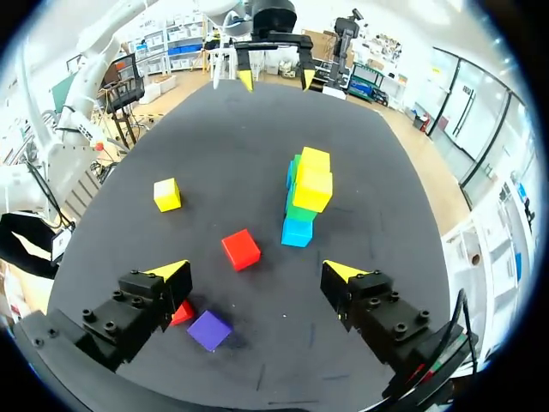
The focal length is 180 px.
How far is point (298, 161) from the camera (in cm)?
21.9
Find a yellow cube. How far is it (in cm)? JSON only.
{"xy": [166, 190], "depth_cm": 21.0}
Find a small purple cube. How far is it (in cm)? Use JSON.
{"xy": [208, 330], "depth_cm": 12.3}
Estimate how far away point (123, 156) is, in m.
1.39
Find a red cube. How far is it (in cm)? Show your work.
Location: (243, 252)
Edge pixels: (227, 256), (254, 243)
Size in the image = sqrt((254 - 227)^2 + (256 - 243)^2) = 30 px
Real size ≈ 3.0 cm
Depth = focal length * real size / size in the image = 180 * 3.0 / 30 = 18.0 cm
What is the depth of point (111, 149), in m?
1.48
